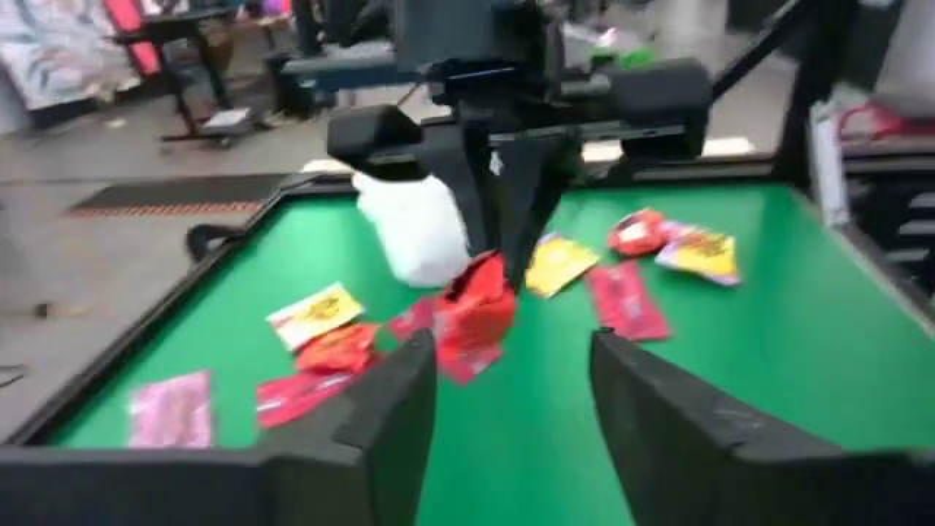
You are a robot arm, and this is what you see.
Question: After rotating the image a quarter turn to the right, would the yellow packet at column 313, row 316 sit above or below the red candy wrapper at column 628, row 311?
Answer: Above

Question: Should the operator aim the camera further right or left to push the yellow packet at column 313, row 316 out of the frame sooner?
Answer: Right

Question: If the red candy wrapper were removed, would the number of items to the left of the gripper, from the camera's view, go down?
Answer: No

